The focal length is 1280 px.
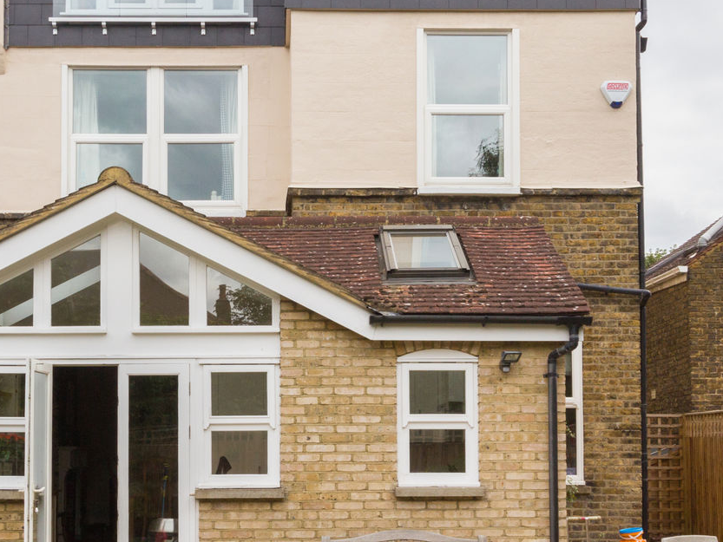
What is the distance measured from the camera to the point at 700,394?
66.2 feet

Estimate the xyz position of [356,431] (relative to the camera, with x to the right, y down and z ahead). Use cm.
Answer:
(-5, 145, 1174)

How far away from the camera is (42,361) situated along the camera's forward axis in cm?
1151

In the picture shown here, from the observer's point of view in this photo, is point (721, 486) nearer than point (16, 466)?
No

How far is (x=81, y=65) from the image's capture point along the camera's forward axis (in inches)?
595

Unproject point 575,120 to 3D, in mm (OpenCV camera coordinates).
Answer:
(2449, -1734, 14810)

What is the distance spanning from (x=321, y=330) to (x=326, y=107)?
12.4ft

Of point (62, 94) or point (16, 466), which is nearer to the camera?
point (16, 466)

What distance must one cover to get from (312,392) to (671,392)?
11480mm

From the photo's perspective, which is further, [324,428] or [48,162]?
[48,162]

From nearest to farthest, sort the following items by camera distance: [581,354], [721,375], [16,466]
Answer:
1. [16,466]
2. [581,354]
3. [721,375]

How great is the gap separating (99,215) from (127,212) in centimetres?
25

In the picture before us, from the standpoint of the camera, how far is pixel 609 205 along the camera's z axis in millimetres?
14746

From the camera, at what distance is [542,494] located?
11829 millimetres

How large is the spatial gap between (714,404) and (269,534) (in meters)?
10.7

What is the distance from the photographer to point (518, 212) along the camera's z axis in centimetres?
1469

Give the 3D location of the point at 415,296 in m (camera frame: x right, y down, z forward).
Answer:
(0.50, 0.23, 12.04)

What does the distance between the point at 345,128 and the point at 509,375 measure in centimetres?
412

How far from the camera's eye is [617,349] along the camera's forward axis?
14.6 m

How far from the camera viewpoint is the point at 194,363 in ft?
38.4

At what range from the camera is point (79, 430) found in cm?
1473

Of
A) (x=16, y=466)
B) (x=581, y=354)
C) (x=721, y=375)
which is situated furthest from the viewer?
(x=721, y=375)

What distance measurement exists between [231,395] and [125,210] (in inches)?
76.9
